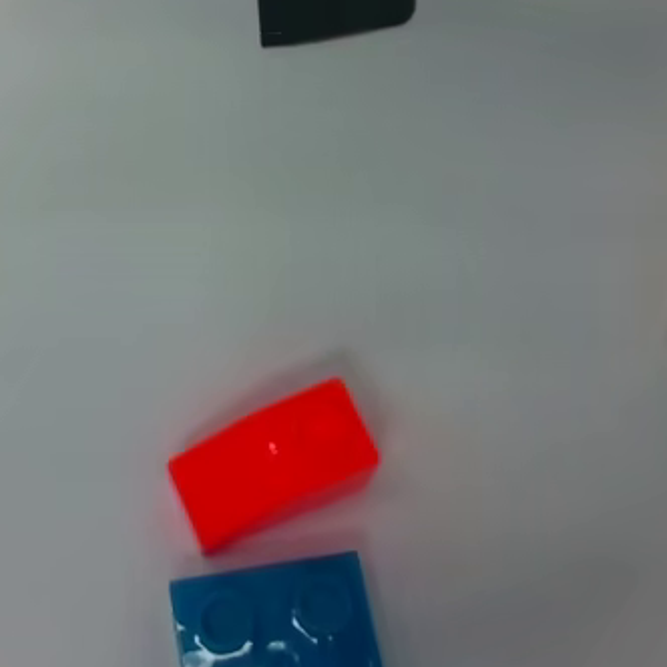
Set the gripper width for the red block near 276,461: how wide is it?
Around 1.8 cm

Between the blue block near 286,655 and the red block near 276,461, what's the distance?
Around 3.0 cm

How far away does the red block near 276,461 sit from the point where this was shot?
Around 19.2 cm

